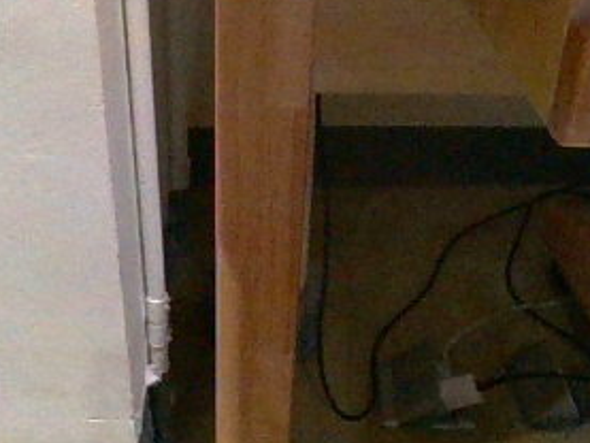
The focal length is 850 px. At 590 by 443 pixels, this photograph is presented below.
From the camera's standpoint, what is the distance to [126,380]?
2.665 ft

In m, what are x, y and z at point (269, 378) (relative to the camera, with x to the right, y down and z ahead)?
(-0.013, 0.076, 0.415)

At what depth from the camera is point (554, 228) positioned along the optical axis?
1.419m

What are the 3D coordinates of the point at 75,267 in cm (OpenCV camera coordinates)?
(-19.2, 4.0, 73.7)

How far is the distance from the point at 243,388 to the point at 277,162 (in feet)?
0.422

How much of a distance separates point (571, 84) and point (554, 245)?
1128mm

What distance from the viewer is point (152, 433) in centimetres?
96.8

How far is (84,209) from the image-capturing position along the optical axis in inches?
27.78

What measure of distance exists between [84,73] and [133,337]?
0.953 feet

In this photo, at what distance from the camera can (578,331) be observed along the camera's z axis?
128.0 cm

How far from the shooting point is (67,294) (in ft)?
2.466

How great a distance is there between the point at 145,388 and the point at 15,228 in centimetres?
28.3

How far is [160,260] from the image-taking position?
87.7 centimetres

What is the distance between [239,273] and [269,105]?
0.273 ft

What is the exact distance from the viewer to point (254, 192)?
35.8 centimetres

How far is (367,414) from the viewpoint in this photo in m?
1.116

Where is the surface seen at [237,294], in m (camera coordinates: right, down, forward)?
(-0.027, 0.033, 0.387)
